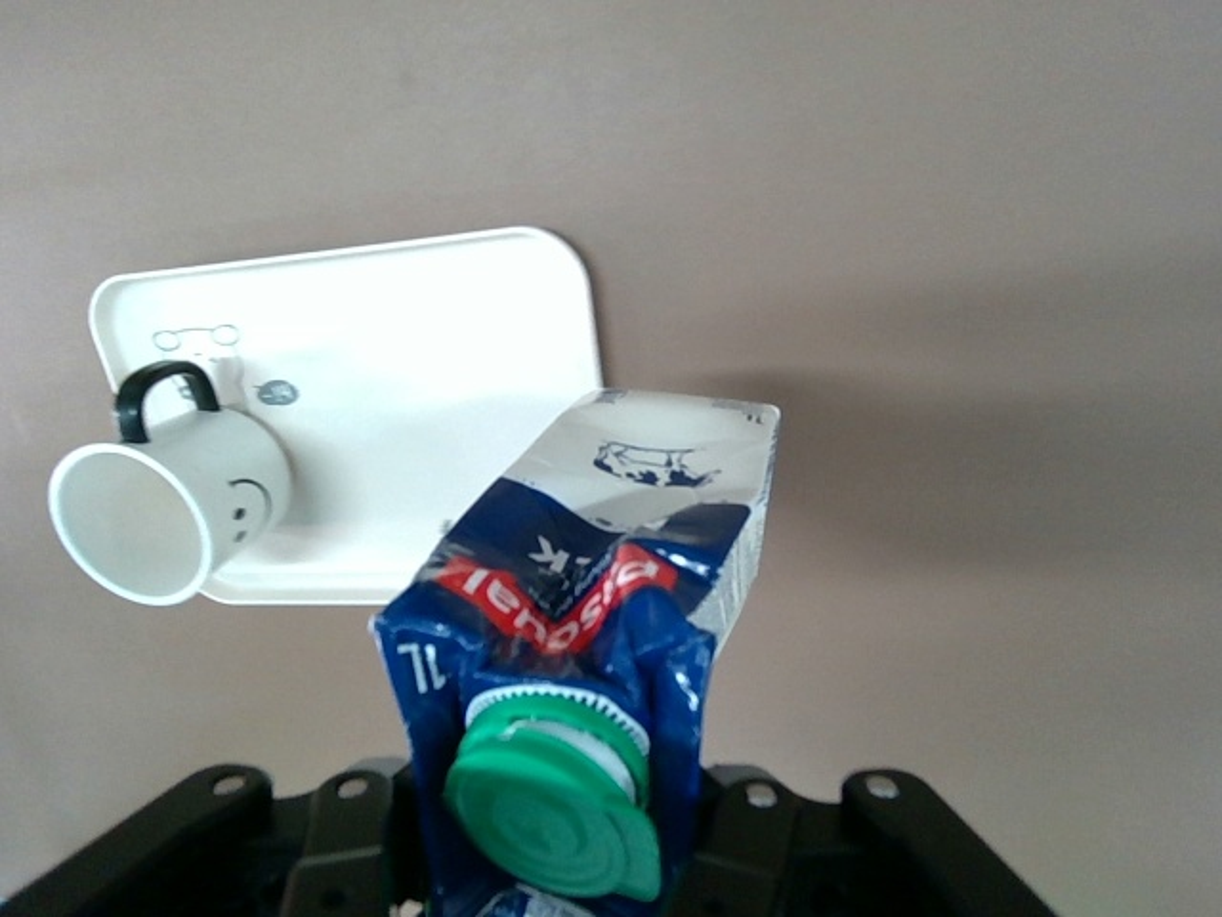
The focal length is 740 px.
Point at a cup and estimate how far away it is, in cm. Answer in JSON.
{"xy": [149, 511], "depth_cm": 44.1}
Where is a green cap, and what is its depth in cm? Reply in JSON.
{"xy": [548, 782], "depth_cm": 10.1}
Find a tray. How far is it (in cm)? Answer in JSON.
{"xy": [405, 367], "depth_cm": 42.7}
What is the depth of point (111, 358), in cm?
45.3
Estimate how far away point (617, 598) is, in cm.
12.1
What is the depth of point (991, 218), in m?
0.35
